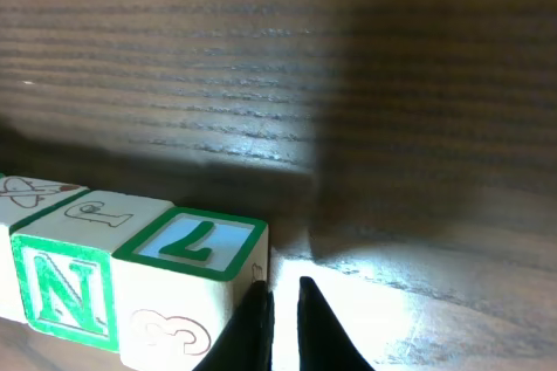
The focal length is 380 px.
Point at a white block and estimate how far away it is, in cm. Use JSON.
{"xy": [188, 265], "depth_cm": 8.4}
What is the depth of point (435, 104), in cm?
8.6
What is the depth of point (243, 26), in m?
0.092
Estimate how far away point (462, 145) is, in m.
0.088
